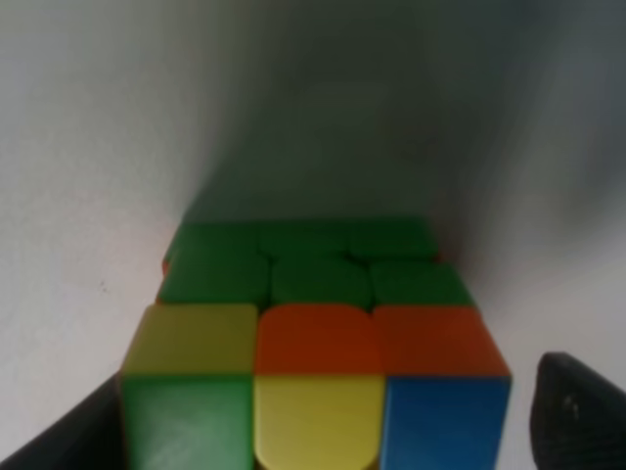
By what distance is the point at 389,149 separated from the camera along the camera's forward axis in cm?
13.3

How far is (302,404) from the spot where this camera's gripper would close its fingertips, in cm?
3.0

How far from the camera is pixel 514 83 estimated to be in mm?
128

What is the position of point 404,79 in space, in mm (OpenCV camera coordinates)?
(18, -34, 127)

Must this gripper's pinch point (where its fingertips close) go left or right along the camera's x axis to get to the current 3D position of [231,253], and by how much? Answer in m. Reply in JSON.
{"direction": "left", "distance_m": 0.022}

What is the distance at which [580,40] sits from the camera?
0.410ft

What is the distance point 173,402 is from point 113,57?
7.2 centimetres

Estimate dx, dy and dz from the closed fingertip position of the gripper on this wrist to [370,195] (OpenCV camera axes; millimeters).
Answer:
(9, -40, 13)

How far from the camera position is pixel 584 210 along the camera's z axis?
140mm

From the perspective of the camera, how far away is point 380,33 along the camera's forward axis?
0.123 m

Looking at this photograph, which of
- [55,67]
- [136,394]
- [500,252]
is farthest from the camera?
[500,252]

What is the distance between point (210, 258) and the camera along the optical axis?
122 millimetres

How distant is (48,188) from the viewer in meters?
0.133

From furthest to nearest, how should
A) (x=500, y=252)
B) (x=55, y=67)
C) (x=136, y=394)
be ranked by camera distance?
(x=500, y=252)
(x=55, y=67)
(x=136, y=394)

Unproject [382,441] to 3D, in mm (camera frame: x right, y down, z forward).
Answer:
(11, 33, 98)

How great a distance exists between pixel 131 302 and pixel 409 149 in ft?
0.249

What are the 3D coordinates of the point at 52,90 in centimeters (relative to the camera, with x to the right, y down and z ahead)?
(-5.5, -3.1, 12.5)

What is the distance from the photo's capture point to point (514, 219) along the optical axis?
0.141 m

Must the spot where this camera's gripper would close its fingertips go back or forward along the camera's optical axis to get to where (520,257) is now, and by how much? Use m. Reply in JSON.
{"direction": "forward", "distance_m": 0.021}

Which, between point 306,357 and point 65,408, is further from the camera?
point 65,408

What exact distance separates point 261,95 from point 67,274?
0.207 ft

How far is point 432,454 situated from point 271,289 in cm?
4.1

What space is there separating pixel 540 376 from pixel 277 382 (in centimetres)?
5.7

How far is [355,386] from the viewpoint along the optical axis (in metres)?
0.093

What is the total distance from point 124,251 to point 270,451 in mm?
65

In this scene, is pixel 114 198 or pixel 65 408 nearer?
pixel 114 198
